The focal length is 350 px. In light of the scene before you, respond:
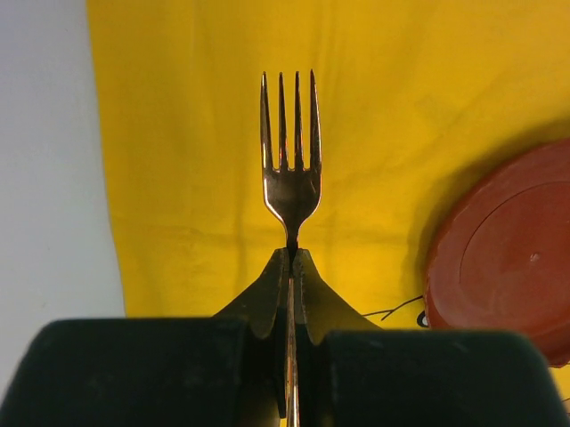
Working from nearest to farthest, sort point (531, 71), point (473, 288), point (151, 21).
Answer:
point (151, 21)
point (531, 71)
point (473, 288)

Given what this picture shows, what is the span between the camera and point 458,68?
0.580 feet

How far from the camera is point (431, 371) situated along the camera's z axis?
1.21 inches

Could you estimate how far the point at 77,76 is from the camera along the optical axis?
0.163 metres

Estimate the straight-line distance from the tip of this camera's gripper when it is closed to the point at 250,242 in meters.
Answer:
0.063

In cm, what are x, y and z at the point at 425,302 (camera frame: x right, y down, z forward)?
(9.0, 5.9, 22.9)

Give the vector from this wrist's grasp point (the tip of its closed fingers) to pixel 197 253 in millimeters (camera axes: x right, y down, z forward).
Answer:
(-56, 4, 58)

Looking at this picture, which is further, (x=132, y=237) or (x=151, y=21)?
(x=132, y=237)

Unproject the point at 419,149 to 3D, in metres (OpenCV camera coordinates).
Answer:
(0.072, -0.036, 0.193)

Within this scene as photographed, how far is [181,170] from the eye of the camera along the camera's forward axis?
18.6cm

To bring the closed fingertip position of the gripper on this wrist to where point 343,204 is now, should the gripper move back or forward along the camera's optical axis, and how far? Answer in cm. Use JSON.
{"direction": "forward", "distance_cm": 5.4}

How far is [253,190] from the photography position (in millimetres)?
194

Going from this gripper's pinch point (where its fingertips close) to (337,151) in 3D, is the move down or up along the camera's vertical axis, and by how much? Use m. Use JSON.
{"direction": "up", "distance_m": 0.053}

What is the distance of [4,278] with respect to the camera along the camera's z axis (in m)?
0.204

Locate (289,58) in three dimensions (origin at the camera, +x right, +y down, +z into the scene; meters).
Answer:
(0.000, -0.075, 0.167)

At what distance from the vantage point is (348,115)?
7.15 inches

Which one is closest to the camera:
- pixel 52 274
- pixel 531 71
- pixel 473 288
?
pixel 531 71

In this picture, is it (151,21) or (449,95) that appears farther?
(449,95)

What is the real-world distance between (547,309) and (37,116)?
34.3cm

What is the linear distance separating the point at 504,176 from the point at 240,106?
0.155 m

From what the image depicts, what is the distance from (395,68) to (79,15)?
5.86 inches

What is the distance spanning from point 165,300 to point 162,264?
26mm

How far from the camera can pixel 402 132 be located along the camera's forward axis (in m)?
0.188

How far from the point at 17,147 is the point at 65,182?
0.088 ft

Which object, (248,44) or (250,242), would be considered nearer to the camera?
(248,44)

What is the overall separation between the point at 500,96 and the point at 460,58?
3.3 centimetres

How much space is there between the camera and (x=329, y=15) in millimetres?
161
